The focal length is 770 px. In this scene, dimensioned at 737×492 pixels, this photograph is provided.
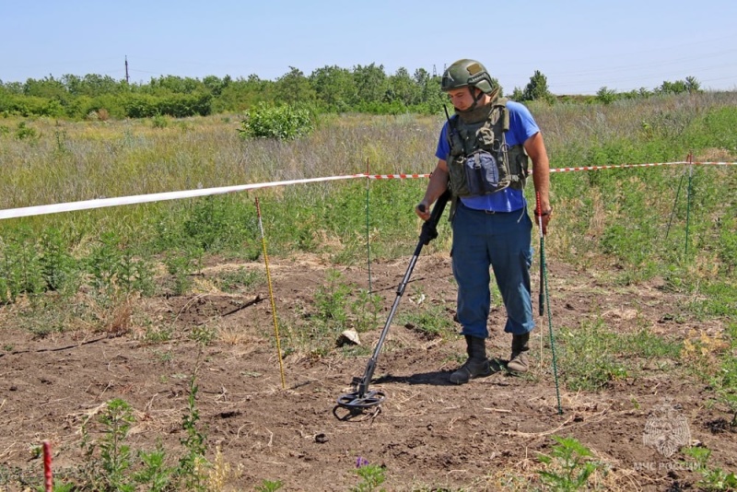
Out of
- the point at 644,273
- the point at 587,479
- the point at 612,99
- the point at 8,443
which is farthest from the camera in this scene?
the point at 612,99

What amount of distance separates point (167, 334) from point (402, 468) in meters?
3.01

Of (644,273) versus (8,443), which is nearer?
(8,443)

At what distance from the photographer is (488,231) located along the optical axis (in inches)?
199

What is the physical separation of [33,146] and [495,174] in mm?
12626

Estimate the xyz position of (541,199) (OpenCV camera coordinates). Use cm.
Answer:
(111, -30, 497)

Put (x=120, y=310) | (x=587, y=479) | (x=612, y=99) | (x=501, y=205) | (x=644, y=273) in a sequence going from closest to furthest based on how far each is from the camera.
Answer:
(x=587, y=479), (x=501, y=205), (x=120, y=310), (x=644, y=273), (x=612, y=99)

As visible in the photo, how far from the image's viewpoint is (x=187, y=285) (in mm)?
7309

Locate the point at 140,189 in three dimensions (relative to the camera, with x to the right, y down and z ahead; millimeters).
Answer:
(-3330, -827, 11266)

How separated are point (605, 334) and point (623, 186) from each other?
5.80 meters

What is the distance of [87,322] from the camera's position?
640cm

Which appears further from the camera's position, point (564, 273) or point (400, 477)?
point (564, 273)

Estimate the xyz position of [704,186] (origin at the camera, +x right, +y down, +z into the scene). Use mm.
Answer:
(5163, -914, 11859)

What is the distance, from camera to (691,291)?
719 centimetres

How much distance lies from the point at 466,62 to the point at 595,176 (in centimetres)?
835

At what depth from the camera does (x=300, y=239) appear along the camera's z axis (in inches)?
378

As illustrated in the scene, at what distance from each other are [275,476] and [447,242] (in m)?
5.97

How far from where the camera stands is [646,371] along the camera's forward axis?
501 centimetres

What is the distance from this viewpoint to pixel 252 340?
6.13 m

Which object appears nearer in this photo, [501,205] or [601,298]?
[501,205]

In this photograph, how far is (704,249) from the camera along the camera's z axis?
9.03 metres

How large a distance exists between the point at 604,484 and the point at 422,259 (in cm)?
560

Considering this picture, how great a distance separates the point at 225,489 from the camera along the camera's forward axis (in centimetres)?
357
